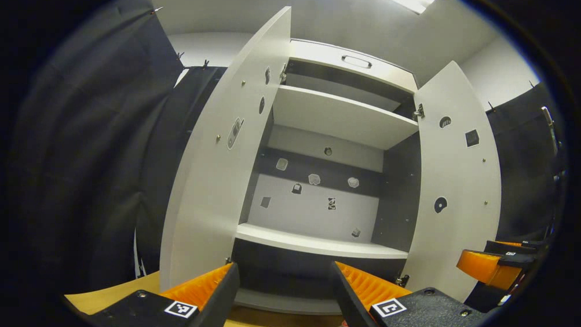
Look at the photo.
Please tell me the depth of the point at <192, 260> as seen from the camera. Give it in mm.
168 mm.
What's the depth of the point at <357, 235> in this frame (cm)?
64.8 cm.
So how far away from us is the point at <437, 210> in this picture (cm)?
33.3 cm.
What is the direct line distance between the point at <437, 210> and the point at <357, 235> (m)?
0.382 m.
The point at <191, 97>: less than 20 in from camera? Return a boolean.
False
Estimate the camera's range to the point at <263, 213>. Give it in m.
0.650 m.
